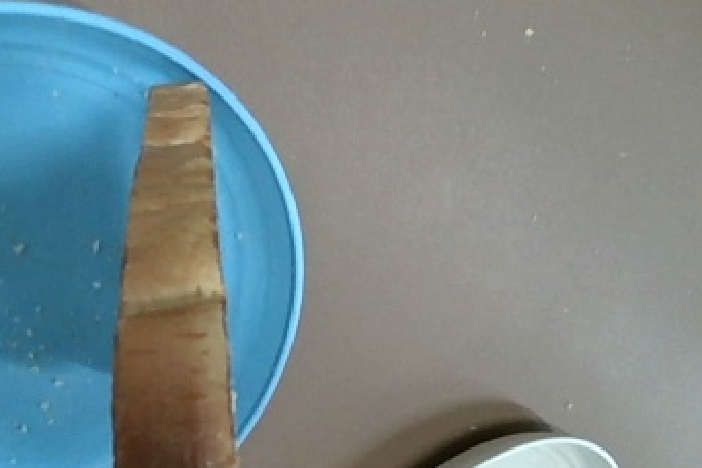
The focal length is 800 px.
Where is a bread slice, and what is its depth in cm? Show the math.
Location: (177, 352)
Endpoints: (116, 351), (229, 343)
Apparent size = √((229 - 116)² + (351 - 343)²) = 113 px
Actual size ≈ 1.7 cm
Distance = focal length · actual size / apparent size = 800 · 1.7 / 113 = 12.0 cm
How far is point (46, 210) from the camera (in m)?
0.25
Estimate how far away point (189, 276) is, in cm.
12.5
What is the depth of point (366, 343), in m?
0.34
